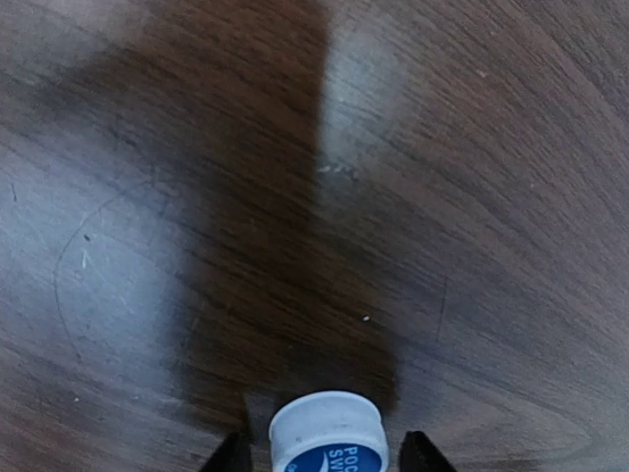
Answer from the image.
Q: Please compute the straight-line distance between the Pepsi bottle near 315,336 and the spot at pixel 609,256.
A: Pepsi bottle not found.
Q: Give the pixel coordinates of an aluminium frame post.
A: Not in this picture.
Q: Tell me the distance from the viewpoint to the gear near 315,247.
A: Not visible.
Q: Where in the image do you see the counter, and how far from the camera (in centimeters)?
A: 463,204, 7.7 cm
